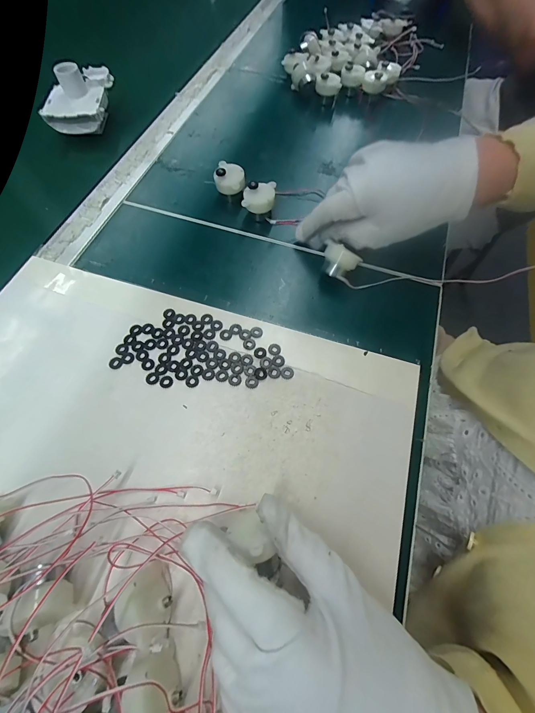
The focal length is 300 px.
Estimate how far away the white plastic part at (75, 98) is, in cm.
37.1
